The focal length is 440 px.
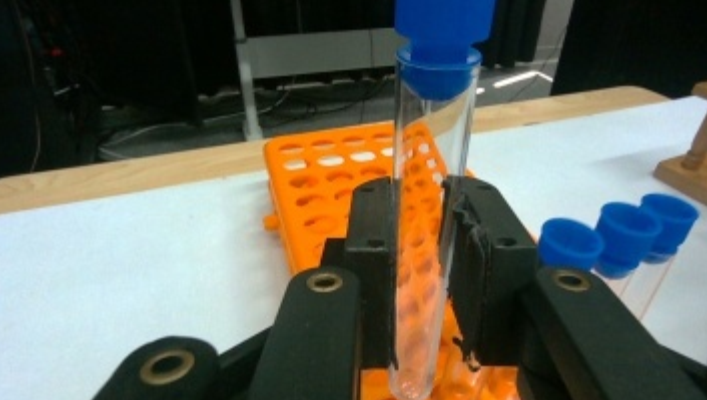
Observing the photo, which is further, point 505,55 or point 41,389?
point 505,55

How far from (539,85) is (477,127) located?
6.855ft

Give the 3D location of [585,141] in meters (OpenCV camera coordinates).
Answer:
(0.235, -0.060, 0.425)

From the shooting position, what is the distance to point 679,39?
1.047m

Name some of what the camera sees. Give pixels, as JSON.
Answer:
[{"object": "clear test tube", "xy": [427, 191]}]

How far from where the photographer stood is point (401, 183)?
7.7 centimetres

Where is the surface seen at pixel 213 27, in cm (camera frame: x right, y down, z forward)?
(-61.9, -77.0, 196.8)

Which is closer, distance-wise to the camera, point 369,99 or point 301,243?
point 301,243

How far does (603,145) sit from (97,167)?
48.8 cm

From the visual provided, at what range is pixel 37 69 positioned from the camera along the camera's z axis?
1.191m

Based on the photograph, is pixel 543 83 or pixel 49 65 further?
pixel 543 83

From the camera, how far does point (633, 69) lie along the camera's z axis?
3.927 ft

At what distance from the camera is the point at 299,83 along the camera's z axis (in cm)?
221.0

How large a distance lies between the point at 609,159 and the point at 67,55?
1.937 m

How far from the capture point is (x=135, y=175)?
1.318 ft

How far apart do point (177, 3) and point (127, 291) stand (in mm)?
1358

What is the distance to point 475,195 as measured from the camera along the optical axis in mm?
88

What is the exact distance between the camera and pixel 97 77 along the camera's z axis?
69.39 inches
